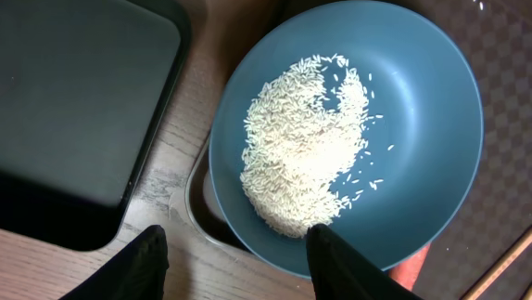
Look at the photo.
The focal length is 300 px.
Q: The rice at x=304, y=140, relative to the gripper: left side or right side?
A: Horizontally, the rice at x=304, y=140 is offset from the gripper to the right.
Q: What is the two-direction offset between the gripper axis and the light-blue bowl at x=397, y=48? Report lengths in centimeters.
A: To line the gripper up with the light-blue bowl at x=397, y=48 in its own frame, it should move 12.0 cm to the right and 3.0 cm up.
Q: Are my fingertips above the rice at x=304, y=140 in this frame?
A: No.
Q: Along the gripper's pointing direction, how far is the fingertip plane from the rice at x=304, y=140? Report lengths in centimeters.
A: Looking down the gripper's axis, the fingertips are behind the rice at x=304, y=140 by 14.8 cm.
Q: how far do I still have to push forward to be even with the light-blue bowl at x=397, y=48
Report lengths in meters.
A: Projected onto the approach axis, the distance from the fingertips to the light-blue bowl at x=397, y=48 comes to 0.159 m.
